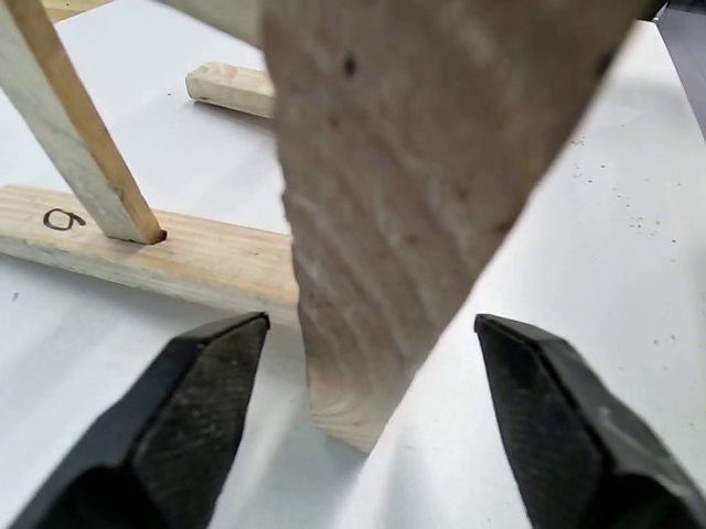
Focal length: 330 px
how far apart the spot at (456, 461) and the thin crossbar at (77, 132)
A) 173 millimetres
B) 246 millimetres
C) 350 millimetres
A
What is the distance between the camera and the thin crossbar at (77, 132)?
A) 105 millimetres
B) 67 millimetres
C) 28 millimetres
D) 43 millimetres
A
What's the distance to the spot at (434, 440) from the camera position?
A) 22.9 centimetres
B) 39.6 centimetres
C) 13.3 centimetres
C
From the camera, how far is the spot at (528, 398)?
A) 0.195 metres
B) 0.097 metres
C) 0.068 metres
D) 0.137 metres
C
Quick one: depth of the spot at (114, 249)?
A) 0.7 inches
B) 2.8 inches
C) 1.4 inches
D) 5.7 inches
D
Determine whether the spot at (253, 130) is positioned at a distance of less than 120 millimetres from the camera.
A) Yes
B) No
B
